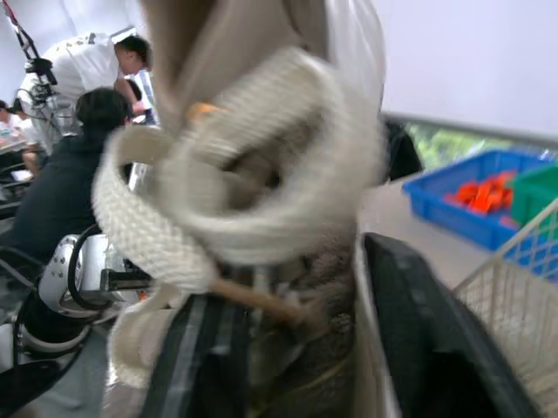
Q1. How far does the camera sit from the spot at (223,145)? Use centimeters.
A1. Approximately 7.6 cm.

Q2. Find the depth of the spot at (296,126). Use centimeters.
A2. 7.0 cm or so.

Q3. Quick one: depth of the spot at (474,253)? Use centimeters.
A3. Roughly 48.0 cm from the viewpoint.

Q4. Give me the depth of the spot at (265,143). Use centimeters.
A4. 7.4 cm.

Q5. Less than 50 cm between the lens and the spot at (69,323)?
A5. yes

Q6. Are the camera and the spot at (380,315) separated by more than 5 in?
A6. no

